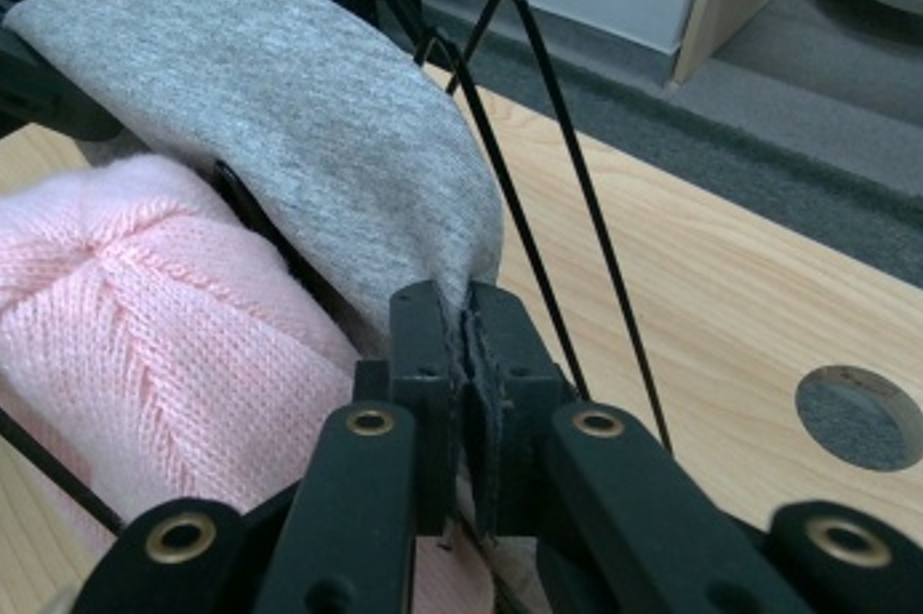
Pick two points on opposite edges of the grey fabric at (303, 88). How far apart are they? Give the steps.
Real size ≈ 4.0 cm
Edges: (233, 168), (361, 24)
Apparent size = √((361 - 233)² + (168 - 24)²) = 193 px
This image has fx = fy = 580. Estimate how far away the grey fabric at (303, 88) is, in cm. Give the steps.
Depth = focal length · real size / apparent size = 580 · 4.0 / 193 = 12.0 cm
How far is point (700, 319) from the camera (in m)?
0.287
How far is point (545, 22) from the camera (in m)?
1.433
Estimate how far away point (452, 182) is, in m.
0.109
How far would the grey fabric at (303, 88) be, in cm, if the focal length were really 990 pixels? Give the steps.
Depth = focal length · real size / apparent size = 990 · 4.0 / 193 = 20.5 cm
